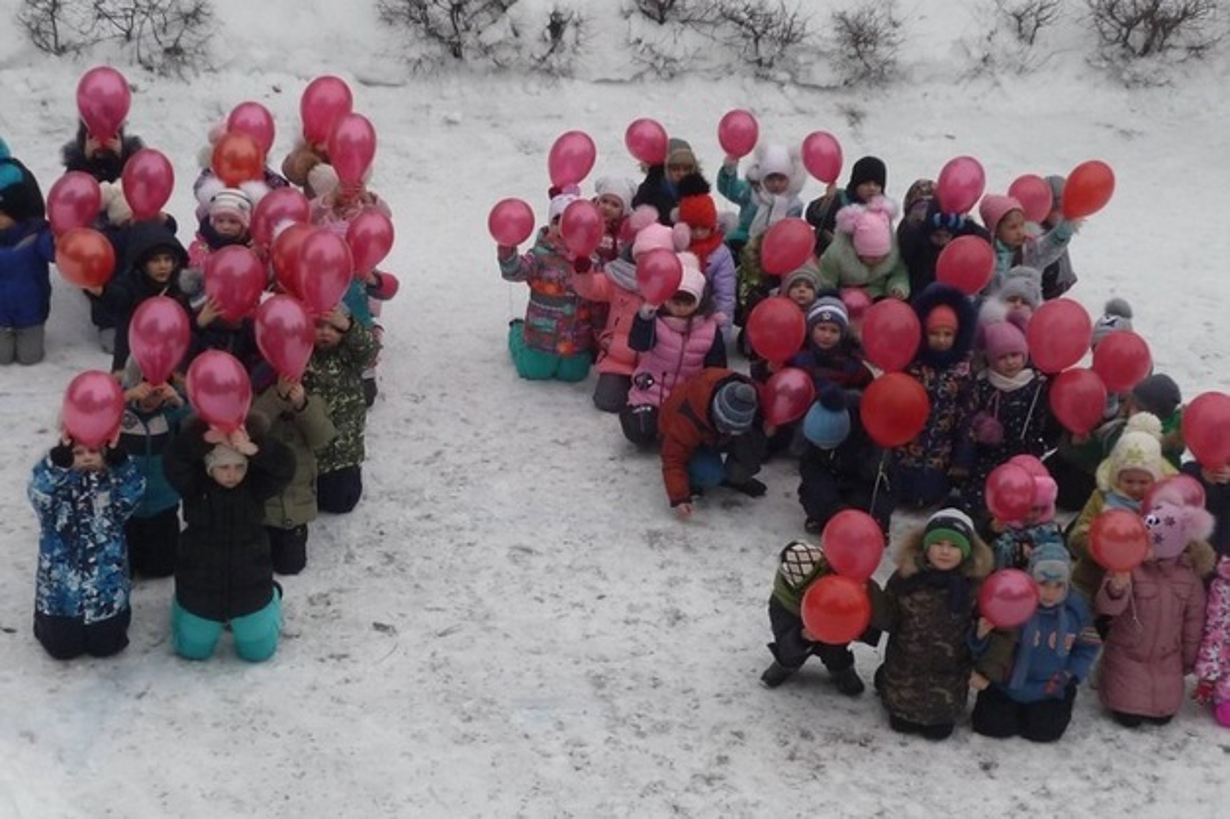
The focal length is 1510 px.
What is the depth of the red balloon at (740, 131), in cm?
937.5
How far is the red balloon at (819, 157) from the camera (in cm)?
916.4
